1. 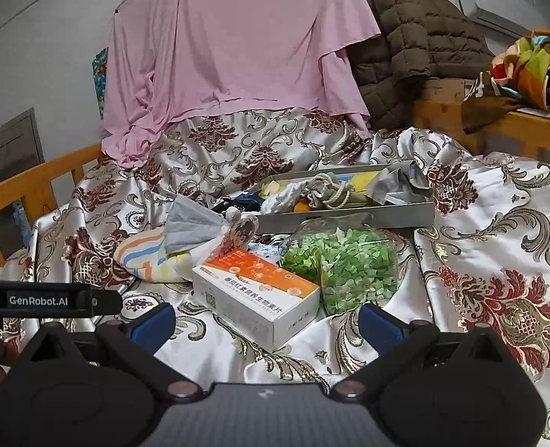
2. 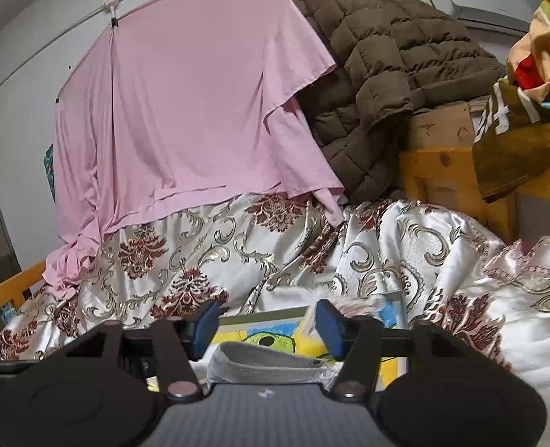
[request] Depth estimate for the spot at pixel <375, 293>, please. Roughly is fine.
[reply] Roughly 15 in from the viewpoint.
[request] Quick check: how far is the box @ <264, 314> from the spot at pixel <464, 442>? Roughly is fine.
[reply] Looks like 15 in.
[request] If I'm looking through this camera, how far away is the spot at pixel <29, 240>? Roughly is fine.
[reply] Roughly 43 in.
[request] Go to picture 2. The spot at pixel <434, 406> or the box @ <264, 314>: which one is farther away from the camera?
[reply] It would be the box @ <264, 314>.
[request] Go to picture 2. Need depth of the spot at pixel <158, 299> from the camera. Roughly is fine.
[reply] The spot at pixel <158, 299> sits about 20 in away.
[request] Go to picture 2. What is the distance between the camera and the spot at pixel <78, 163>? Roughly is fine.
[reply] Roughly 39 in.
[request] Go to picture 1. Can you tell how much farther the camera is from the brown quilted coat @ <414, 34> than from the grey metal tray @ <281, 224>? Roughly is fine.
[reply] The brown quilted coat @ <414, 34> is farther by 7 in.
